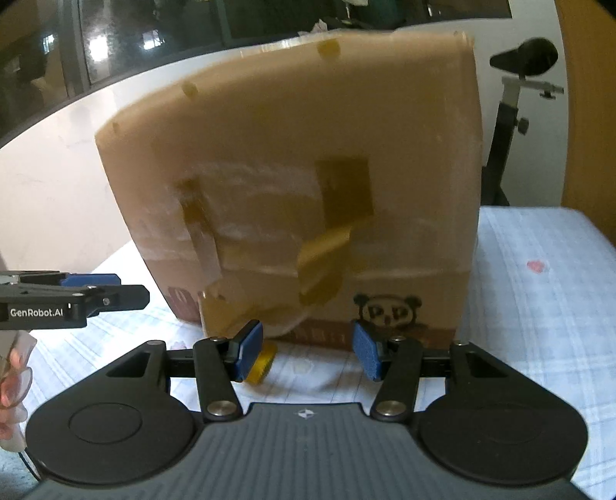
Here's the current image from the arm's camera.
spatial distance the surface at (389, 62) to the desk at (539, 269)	288 mm
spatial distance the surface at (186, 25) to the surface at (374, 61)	1392 mm
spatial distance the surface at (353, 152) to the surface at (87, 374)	361 mm
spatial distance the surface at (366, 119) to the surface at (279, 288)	124 mm
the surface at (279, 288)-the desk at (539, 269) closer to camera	the surface at (279, 288)
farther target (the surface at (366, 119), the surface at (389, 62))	the surface at (366, 119)
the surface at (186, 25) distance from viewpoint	918 mm
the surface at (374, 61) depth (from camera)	104 mm
